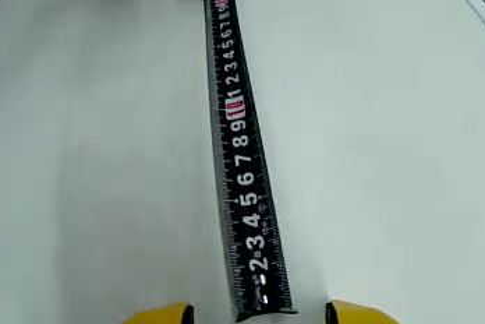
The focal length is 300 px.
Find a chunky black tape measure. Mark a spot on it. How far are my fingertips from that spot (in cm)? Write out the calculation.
Where the fingertips would meet: at (270, 300), depth ≈ 12.5 cm
Chunky black tape measure: at (254, 257), depth ≈ 12.2 cm
Forward = object depth - fingertip depth = 12.2 - 12.5 = -0.3 cm
Right of the fingertips ≈ -0.7 cm
Down from the fingertips ≈ -2.3 cm
Straight-line distance = sqrt(forward^2 + right^2 + down^2) = sqrt((-0.3)^2 + (-0.7)^2 + (-2.3)^2) = 2.4 cm
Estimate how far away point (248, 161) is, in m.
0.14
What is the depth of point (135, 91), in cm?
17.0
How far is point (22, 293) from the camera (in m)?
0.12
